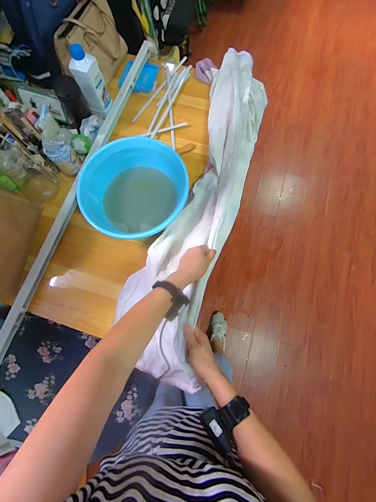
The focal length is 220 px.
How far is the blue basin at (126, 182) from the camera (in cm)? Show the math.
Opposite edges: (76, 188), (188, 188)
Real span ~ 38.5 cm
Span in the image = 188 - 76 = 112 px
Depth = focal length * real span / span in the image = 220 * 38.5 / 112 = 75.6 cm
